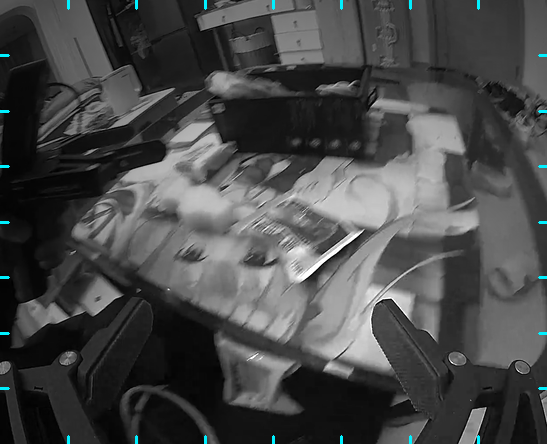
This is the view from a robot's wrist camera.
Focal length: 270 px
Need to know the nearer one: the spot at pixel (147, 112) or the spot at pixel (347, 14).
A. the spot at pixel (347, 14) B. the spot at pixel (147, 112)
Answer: B.
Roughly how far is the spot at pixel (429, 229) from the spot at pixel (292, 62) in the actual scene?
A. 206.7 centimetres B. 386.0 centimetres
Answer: A.
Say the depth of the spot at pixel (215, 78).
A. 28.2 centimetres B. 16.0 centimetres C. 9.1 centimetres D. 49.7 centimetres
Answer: A.
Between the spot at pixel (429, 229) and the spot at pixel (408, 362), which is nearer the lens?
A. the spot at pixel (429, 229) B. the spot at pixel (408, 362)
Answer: B.
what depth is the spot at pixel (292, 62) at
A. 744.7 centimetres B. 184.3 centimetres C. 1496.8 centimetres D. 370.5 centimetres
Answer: B.
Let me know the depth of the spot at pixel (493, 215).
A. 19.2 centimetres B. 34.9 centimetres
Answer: A.
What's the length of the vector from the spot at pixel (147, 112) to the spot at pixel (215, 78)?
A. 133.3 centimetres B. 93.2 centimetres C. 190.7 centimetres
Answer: B.
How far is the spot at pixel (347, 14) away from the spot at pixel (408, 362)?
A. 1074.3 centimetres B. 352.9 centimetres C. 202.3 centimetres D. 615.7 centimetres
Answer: C.
